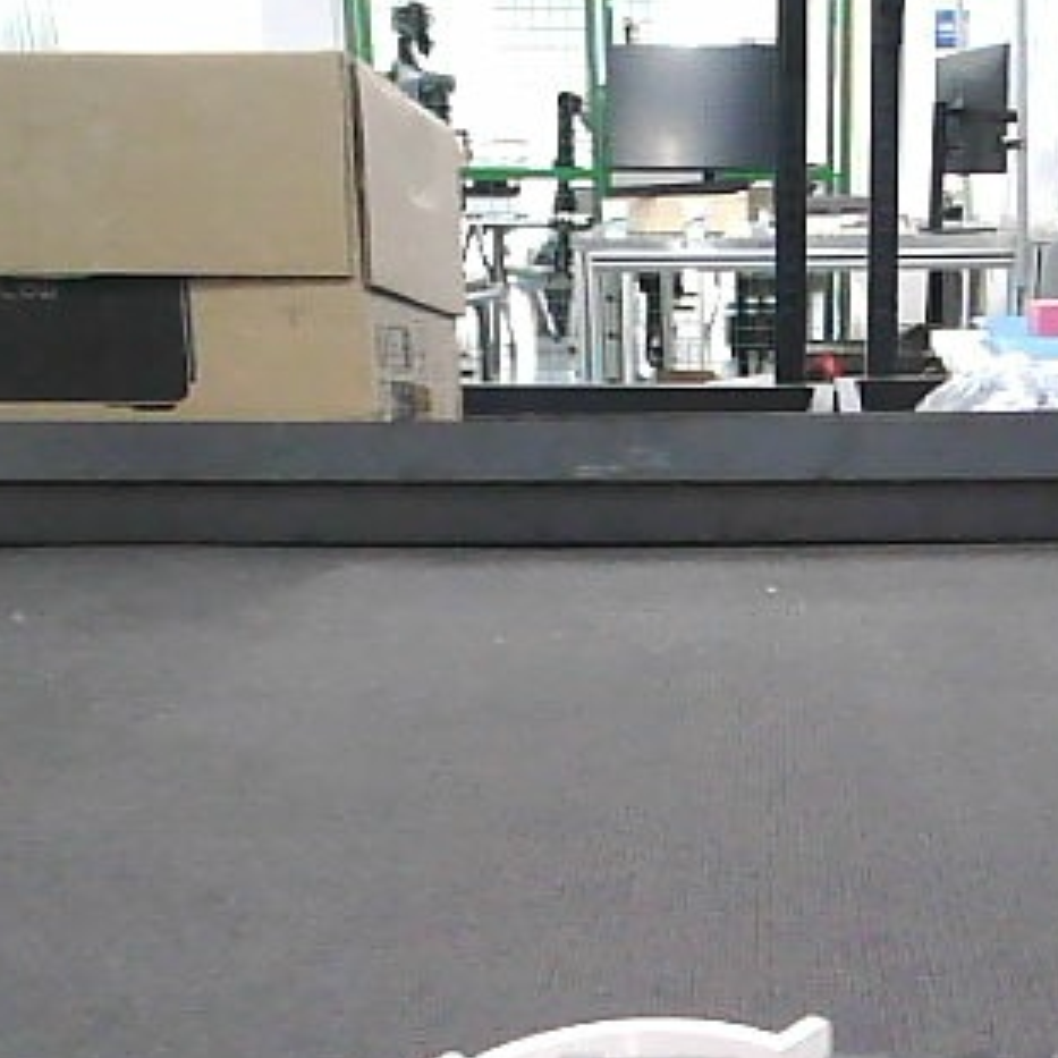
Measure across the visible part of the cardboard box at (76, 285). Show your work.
Physical size ≈ 20.8 cm
Opposite edges: (76, 56), (76, 416)
Size in the image = 416 - 56 = 360 px
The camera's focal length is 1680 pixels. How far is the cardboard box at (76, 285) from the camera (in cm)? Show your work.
Distance = focal length * physical size / size in the image = 1680 * 20.8 / 360 = 97.1 cm
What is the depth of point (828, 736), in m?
0.71
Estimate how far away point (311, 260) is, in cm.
100.9
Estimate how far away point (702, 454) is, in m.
1.01
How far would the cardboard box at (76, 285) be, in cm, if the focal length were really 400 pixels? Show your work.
Distance = focal length * physical size / size in the image = 400 * 20.8 / 360 = 23.1 cm
